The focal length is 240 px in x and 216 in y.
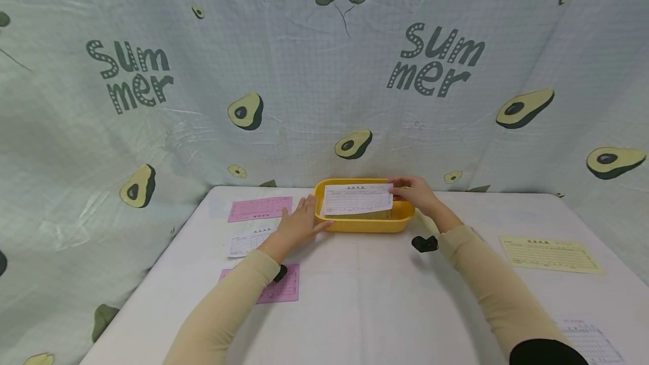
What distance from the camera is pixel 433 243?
449 millimetres

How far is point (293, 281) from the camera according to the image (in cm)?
49.4

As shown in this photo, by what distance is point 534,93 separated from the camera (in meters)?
0.50

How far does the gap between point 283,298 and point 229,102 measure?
1.560 ft

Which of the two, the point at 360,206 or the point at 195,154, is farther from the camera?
the point at 195,154

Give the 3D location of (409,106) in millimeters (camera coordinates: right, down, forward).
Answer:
(181, -188, 534)

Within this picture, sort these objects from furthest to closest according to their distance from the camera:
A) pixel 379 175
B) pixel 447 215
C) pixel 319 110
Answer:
pixel 379 175, pixel 319 110, pixel 447 215

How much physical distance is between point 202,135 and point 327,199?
1.205ft

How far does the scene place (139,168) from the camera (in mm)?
483

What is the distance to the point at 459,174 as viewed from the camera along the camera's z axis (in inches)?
25.91

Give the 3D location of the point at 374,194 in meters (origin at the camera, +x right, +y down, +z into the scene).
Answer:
(0.112, 0.030, 0.575)

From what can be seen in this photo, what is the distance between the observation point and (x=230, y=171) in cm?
71.1

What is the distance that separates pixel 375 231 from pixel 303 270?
195 mm

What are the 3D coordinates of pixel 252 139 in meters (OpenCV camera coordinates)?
(-0.191, -0.122, 0.619)

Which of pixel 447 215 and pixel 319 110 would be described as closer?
pixel 447 215

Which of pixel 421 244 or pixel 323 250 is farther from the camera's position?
pixel 323 250

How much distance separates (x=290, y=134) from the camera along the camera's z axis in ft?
1.96

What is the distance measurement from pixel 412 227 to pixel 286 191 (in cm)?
36.9

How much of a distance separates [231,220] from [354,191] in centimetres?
32.9

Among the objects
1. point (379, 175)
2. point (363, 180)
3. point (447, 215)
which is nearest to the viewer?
point (447, 215)

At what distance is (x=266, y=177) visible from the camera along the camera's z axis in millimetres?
715

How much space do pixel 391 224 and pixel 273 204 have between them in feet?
1.05

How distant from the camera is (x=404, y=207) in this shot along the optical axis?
25.28 inches
